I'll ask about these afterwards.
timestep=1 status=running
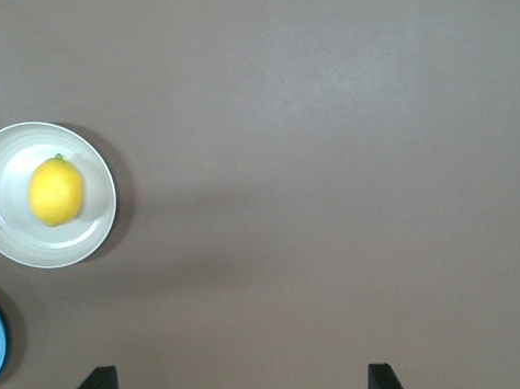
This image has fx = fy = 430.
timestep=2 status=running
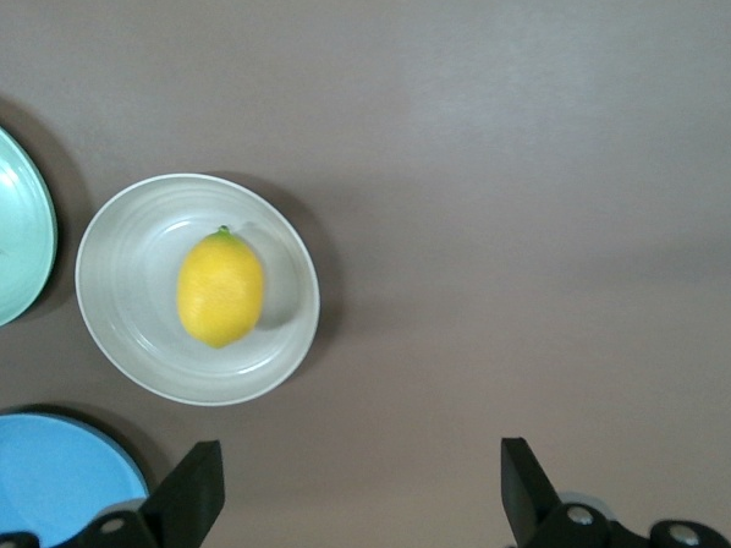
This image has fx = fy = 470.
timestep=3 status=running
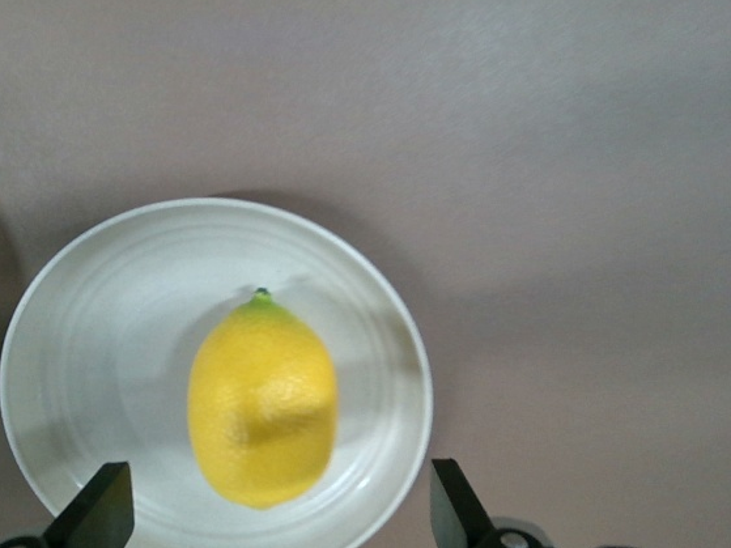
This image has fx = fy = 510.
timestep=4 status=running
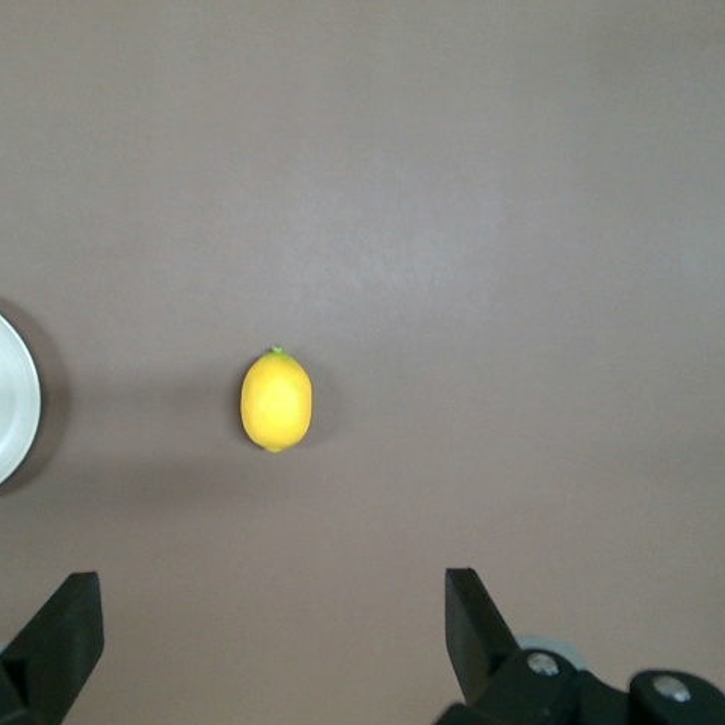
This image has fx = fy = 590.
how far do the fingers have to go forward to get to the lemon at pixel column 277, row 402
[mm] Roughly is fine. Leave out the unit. 333
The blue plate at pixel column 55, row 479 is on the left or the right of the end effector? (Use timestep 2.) left
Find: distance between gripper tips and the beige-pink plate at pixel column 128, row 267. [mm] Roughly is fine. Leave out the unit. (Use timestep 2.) 321
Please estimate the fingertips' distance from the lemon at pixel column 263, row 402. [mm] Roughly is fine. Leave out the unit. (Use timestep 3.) 33
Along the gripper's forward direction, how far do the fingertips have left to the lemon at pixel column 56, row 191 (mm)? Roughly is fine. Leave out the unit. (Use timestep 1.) 369
